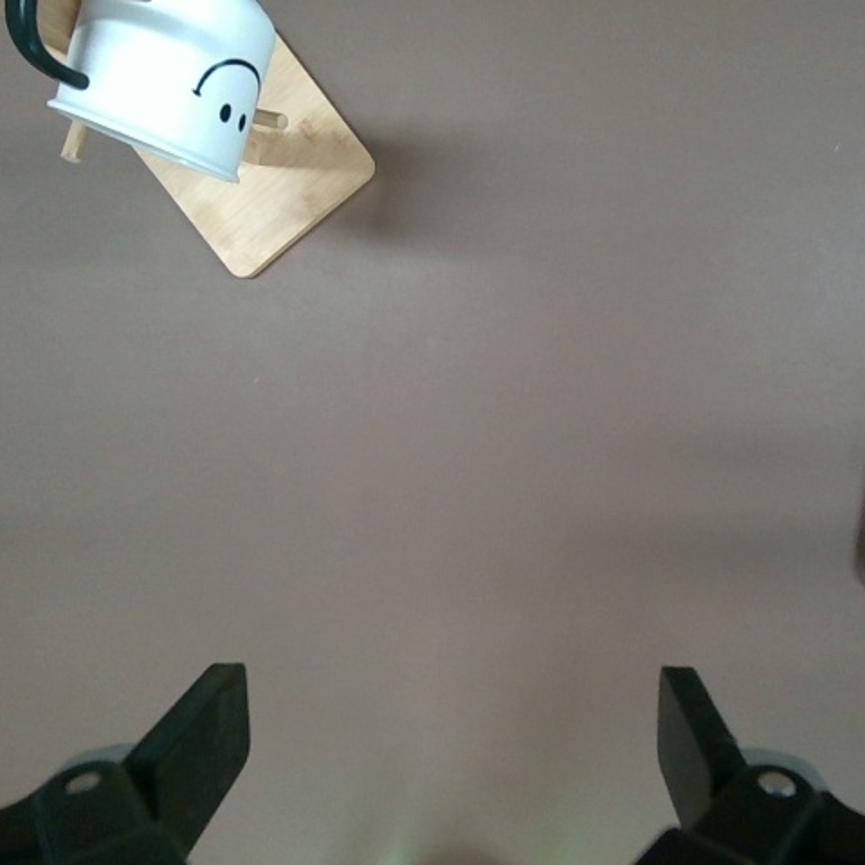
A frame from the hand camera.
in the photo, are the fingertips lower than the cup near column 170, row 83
yes
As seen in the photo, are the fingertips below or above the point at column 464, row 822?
above
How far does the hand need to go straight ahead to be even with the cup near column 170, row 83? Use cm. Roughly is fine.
19
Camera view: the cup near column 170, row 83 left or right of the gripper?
left
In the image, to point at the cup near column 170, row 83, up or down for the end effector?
up
